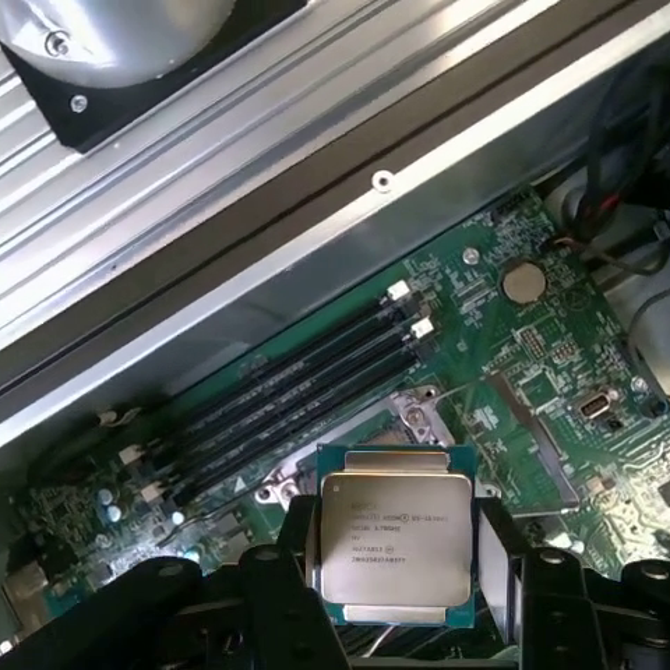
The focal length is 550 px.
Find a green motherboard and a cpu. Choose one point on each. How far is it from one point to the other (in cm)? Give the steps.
Green motherboard: pixel (546, 370), depth ≈ 26.7 cm
Cpu: pixel (394, 542), depth ≈ 14.1 cm
Difference across the image ≈ 9.1 cm
Depth difference = 26.7 − 14.1 = 12.6 cm
Total distance = √(difference across the image² + depth difference²) = √(9.1² + 12.6²) = 15.5 cm
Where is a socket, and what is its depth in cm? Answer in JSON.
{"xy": [420, 416], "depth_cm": 26.1}
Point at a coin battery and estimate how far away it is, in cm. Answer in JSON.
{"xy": [519, 285], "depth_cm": 26.4}
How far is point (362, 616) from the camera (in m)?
0.140
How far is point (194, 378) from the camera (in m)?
0.273
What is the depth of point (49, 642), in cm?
8.0
